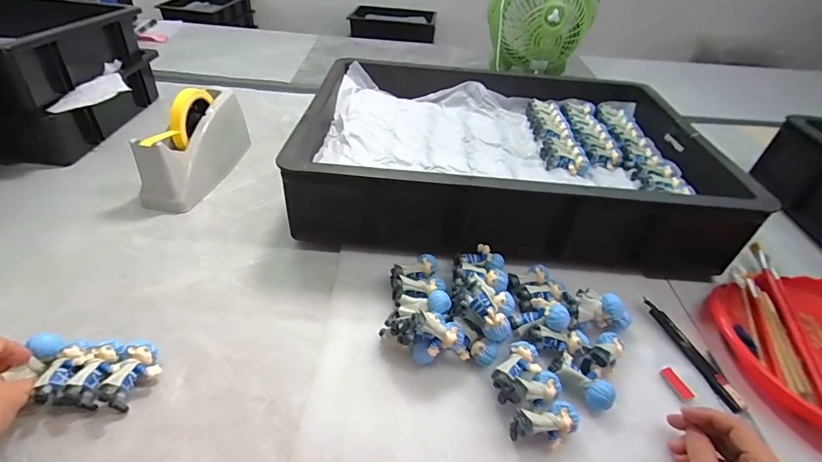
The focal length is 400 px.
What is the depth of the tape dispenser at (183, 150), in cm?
61.0
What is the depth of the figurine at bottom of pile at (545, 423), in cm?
35.8
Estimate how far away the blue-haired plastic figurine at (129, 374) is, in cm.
37.3
